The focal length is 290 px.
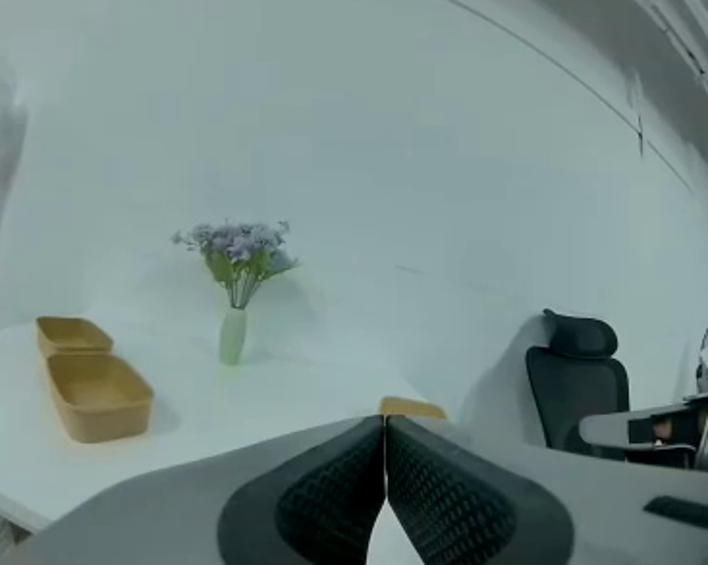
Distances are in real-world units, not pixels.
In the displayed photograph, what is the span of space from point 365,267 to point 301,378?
346 mm

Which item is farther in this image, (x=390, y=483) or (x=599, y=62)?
(x=599, y=62)

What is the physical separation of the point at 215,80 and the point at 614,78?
6.616 ft

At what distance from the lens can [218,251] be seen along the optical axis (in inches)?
22.69

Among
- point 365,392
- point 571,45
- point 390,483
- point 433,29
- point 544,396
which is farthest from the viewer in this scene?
point 571,45

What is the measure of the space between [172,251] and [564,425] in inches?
47.64

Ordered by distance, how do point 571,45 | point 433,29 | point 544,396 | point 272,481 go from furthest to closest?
point 571,45
point 433,29
point 544,396
point 272,481

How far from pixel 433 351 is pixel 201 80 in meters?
1.072

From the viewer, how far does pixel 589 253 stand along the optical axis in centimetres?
100.0

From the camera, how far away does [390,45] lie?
0.811m

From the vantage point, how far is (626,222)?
1.063m

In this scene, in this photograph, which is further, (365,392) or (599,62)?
(599,62)

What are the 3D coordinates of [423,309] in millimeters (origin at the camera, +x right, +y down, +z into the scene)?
(207, 82, 851)

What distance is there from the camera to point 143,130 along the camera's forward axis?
68.0 centimetres

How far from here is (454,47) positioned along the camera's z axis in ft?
2.819

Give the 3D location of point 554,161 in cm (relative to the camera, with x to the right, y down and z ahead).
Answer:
(79.4, -49.0, 95.3)

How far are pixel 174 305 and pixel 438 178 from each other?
84.4 cm

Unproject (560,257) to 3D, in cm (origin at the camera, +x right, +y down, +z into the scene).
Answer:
(79.4, -9.5, 96.2)

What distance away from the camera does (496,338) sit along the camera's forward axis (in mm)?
908

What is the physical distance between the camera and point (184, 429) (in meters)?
0.344

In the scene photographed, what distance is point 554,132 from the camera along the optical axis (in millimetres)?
955

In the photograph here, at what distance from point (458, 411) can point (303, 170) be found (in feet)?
2.930
